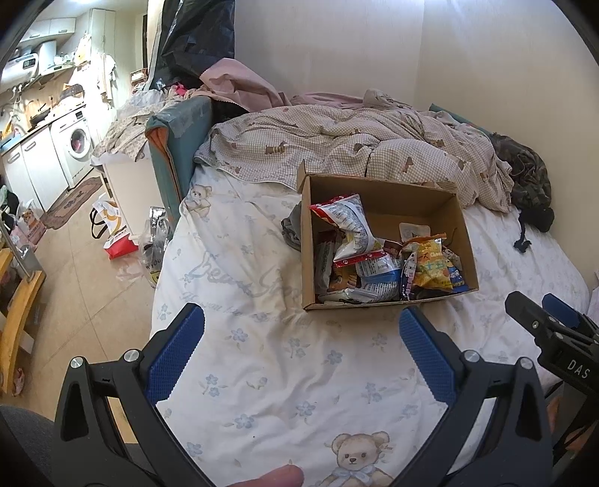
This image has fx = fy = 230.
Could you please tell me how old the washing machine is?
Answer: The photo can't show its age.
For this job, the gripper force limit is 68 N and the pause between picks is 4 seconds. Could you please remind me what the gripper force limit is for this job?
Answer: The gripper force limit is 68 N.
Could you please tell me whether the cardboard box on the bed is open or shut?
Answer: It is open.
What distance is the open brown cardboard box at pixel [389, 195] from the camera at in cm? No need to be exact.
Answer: 37 centimeters
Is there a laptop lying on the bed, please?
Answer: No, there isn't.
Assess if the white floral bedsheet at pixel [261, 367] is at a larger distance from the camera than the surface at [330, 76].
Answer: nope
